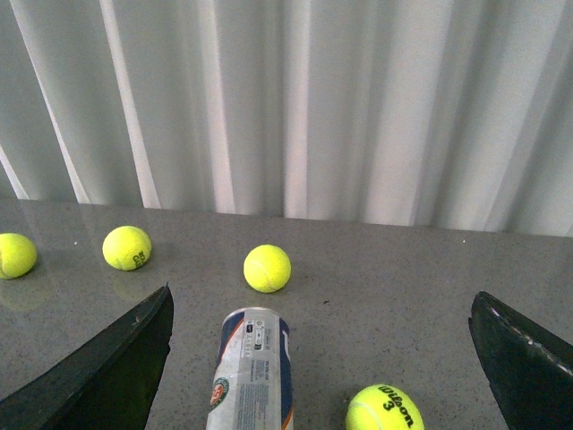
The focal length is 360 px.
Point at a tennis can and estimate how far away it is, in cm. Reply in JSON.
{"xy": [252, 394], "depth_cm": 30.5}
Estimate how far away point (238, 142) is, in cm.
64.6
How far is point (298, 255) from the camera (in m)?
0.601
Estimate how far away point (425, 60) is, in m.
0.534
